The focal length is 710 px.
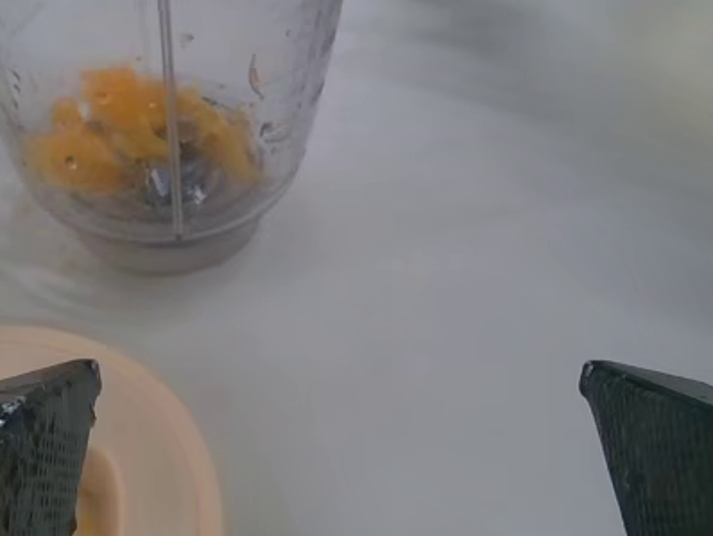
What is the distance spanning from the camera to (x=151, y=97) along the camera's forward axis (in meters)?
0.183

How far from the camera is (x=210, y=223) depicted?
0.229 meters

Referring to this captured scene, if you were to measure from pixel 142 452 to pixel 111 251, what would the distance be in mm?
92

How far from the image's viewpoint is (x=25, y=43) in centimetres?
16.8

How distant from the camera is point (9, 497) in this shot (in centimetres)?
6.3

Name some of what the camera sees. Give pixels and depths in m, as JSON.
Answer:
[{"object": "orange segments", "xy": [135, 140], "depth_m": 0.192}]

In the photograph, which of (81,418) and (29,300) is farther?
(29,300)

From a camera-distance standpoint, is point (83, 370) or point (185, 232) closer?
point (83, 370)

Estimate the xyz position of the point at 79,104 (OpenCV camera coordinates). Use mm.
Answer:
(-72, -43, 182)

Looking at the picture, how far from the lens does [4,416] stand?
0.066m

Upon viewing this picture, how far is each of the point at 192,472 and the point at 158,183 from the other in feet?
0.287

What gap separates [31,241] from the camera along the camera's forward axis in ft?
0.801

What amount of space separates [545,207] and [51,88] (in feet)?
0.637

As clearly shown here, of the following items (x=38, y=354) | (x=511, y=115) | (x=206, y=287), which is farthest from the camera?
(x=511, y=115)

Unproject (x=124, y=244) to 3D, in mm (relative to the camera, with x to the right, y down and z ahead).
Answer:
(-75, -8, 223)

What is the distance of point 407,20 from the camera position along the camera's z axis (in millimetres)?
392

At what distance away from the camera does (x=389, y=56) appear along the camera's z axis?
1.191 ft
